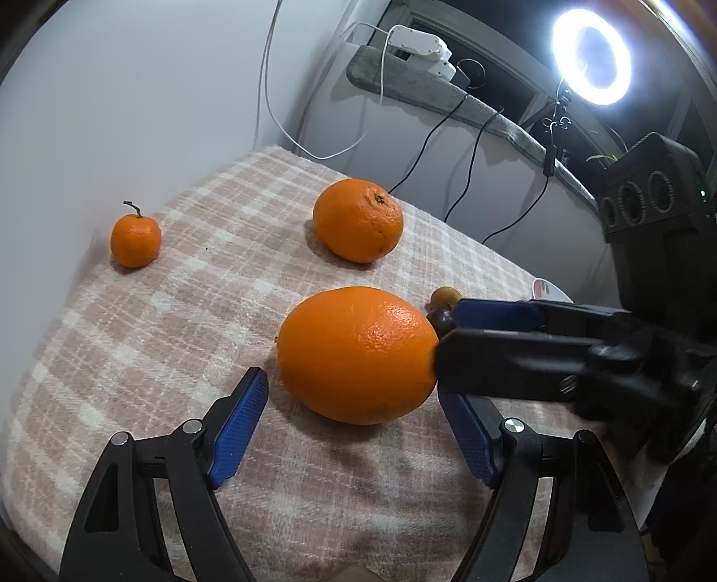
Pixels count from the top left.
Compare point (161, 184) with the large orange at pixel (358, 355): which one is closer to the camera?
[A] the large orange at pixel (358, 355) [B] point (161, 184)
A
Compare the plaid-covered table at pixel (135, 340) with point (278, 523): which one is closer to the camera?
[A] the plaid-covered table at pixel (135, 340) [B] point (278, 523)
B
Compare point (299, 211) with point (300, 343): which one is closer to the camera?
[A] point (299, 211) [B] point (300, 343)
B
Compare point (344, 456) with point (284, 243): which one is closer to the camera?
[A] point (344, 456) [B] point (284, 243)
A
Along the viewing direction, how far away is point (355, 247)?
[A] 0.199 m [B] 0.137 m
A
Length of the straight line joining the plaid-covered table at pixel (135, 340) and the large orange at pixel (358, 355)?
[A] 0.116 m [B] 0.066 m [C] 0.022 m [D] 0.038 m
A
